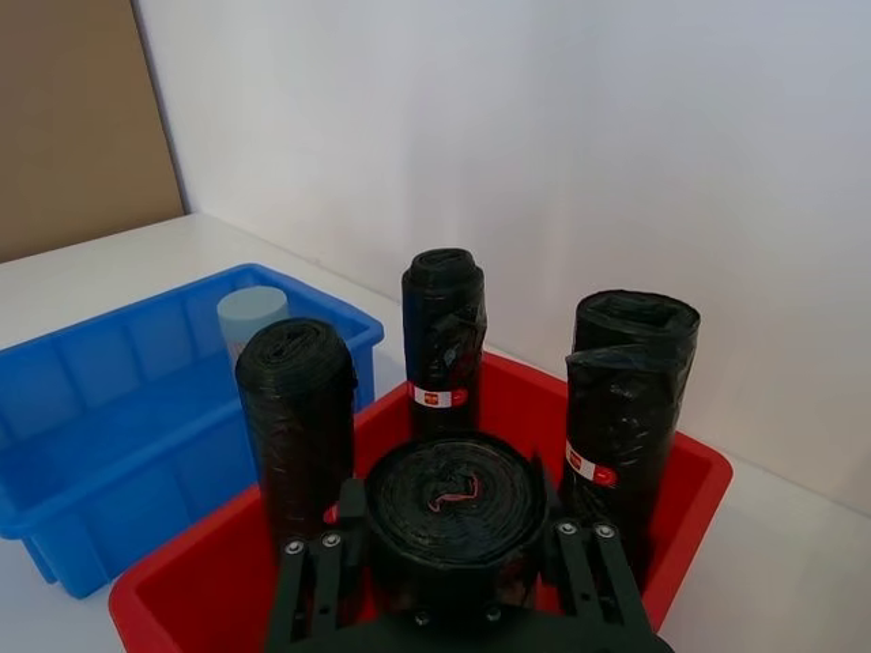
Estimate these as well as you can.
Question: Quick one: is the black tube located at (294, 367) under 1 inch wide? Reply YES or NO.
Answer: NO

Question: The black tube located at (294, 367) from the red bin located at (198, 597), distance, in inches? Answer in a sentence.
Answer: A string stretched from the black tube located at (294, 367) to the red bin located at (198, 597) would measure 5.1 inches.

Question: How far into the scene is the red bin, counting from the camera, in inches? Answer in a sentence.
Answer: From the viewpoint of this photo, the red bin is 9.2 inches away.

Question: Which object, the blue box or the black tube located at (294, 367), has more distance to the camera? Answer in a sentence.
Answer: Given the blue box and the black tube located at (294, 367), the farther one from the lens is the blue box.

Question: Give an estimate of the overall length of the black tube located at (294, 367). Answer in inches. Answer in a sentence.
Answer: At full length, the black tube located at (294, 367) measures close to 3.1 inches.

